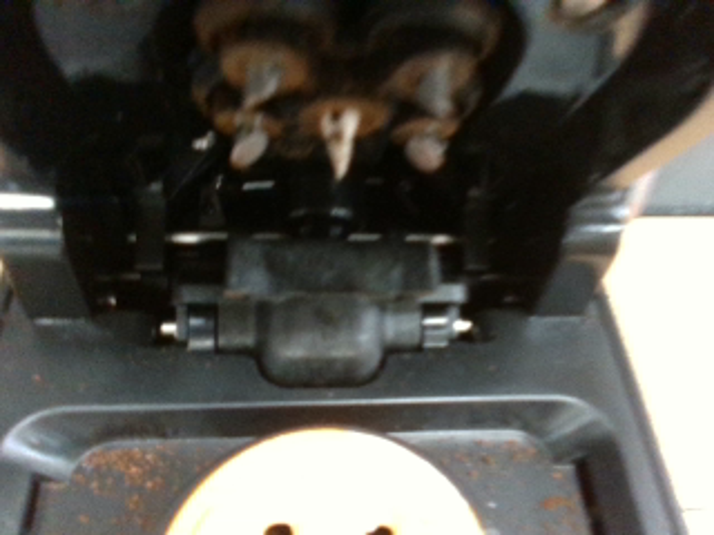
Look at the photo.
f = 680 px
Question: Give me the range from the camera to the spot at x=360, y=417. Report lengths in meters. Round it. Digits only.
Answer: 0.12

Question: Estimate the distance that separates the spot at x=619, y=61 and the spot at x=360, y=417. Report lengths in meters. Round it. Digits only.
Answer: 0.07

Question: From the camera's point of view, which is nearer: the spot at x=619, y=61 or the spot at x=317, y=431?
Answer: spot at x=619, y=61

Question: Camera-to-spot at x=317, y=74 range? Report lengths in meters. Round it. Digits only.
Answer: 0.08

